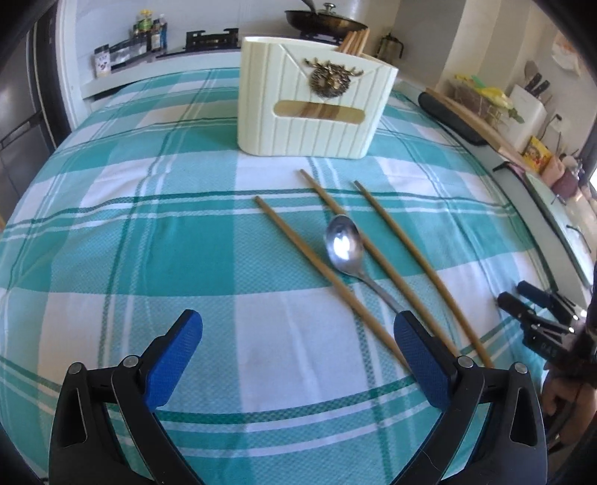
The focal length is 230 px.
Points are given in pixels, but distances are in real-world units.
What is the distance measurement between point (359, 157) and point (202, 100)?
29.5cm

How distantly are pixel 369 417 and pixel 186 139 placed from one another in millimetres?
329

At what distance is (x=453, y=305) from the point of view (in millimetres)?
160

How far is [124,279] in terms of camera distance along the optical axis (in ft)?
0.438

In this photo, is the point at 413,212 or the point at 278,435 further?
the point at 413,212

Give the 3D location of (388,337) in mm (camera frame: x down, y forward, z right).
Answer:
(61, 138, 62)

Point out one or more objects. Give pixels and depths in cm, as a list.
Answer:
- cream utensil holder [315,108]: 19.8 cm
- metal spoon [343,249]: 16.2 cm
- green plaid tablecloth [149,243]: 15.4 cm

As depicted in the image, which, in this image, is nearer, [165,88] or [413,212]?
[413,212]

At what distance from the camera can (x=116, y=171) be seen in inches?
7.71

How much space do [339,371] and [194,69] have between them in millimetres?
710

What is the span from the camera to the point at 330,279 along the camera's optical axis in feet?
0.520

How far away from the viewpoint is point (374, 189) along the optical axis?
23.4 cm

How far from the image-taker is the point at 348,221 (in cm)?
16.6

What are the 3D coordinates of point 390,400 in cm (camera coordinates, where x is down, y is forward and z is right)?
(9.8, 11.5, 6.0)

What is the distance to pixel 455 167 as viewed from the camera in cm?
32.3

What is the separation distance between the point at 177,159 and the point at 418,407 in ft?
1.027

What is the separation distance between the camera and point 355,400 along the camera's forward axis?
0.115 metres

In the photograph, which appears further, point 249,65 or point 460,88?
point 460,88
